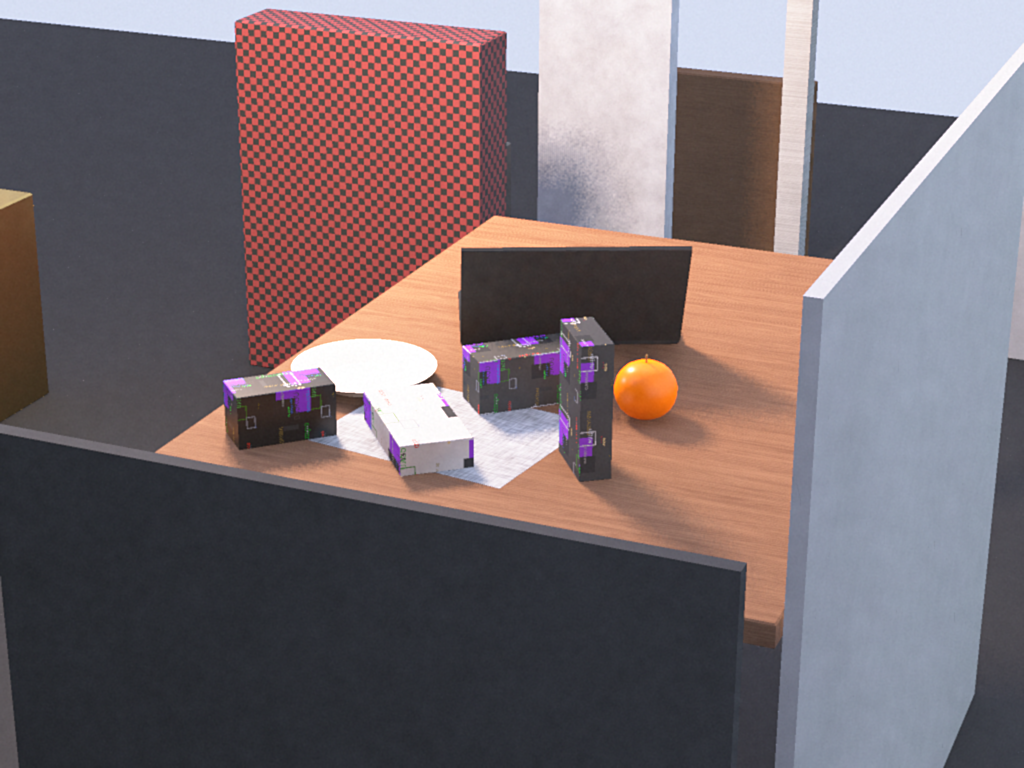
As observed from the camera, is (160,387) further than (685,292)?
Yes

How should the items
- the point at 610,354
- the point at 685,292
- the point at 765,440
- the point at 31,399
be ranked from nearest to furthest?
the point at 610,354, the point at 765,440, the point at 685,292, the point at 31,399

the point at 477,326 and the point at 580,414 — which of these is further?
the point at 477,326

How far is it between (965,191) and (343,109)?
6.724 feet

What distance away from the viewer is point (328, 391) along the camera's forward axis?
257.1 centimetres

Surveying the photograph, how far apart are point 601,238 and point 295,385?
2.953ft

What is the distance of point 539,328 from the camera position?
2.86 metres

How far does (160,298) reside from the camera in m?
5.17

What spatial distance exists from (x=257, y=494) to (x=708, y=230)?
3.48m

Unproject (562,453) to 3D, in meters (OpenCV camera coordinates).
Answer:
(0.061, 0.084, 2.537)

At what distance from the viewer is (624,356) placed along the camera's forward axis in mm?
2853

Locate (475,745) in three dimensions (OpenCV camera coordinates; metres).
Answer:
(-0.037, 0.366, 2.129)

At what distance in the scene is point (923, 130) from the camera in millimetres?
6675

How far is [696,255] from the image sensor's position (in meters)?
3.26

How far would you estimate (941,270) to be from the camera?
2.56 metres

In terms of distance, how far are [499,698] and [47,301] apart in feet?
10.80

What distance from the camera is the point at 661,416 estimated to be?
265.8cm

